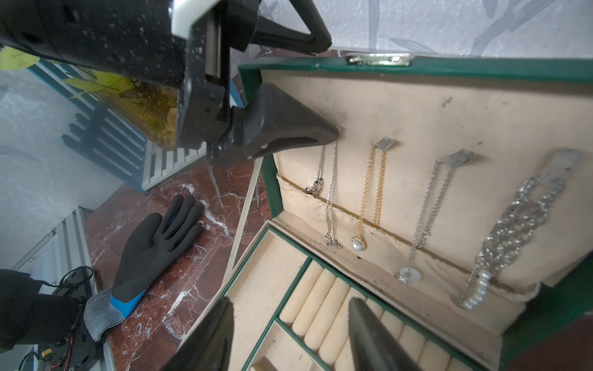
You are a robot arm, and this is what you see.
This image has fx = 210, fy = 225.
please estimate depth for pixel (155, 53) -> 3.6in
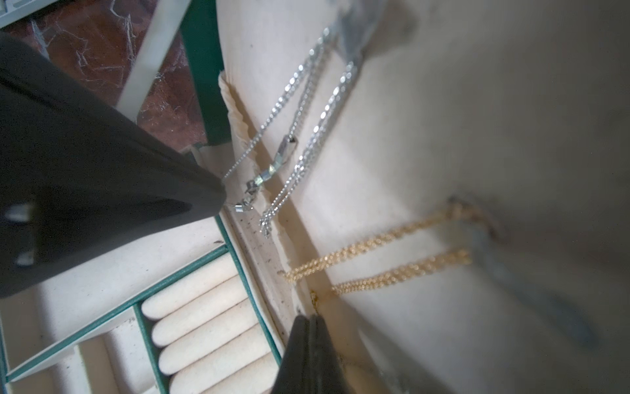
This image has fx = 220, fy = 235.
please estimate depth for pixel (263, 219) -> 4.4in
